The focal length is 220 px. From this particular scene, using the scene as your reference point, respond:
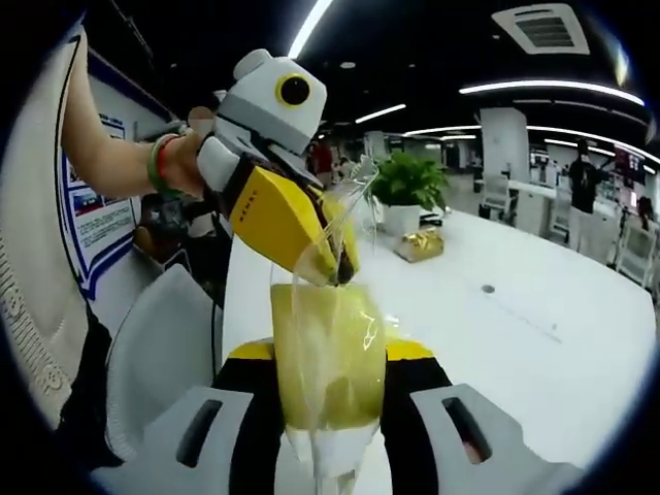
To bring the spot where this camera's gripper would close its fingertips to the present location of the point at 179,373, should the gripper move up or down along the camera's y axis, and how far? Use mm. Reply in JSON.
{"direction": "down", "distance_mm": 160}

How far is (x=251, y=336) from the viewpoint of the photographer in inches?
15.40

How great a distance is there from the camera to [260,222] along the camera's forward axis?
75 mm

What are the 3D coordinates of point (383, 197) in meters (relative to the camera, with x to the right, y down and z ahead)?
(0.191, -0.172, 0.778)

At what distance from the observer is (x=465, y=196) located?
392.5 cm

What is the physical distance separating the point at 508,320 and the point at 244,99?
1.743 feet

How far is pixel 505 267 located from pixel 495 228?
42.0 centimetres

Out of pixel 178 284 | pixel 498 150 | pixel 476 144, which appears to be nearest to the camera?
pixel 178 284

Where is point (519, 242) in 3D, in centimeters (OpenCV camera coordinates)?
(74.8, -0.4, 62.9)

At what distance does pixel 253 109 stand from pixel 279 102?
2.0 centimetres

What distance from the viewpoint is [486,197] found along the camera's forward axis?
106.13 inches

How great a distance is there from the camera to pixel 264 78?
0.111 metres

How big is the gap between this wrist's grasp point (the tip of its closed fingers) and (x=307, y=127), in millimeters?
146

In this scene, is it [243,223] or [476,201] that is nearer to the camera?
[243,223]

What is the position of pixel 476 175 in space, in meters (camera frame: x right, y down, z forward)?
(3.397, -1.591, 4.090)

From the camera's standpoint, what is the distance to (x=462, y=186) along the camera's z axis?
164.91 inches

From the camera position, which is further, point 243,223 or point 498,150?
point 498,150

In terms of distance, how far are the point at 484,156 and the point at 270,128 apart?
5637 millimetres

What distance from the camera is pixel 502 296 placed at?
388 millimetres

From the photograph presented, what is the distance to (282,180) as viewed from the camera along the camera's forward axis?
3.09 inches

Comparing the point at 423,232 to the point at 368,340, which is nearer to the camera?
the point at 368,340

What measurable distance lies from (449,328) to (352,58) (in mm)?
3754

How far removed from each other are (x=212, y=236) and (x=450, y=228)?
122.4cm

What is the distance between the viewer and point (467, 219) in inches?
38.21

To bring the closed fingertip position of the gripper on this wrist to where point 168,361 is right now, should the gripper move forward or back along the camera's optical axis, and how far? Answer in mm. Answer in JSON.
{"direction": "forward", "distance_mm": 116}

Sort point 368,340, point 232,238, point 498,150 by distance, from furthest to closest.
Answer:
point 498,150, point 232,238, point 368,340

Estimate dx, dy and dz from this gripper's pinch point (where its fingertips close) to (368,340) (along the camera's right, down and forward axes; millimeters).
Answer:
(2, -20, -54)
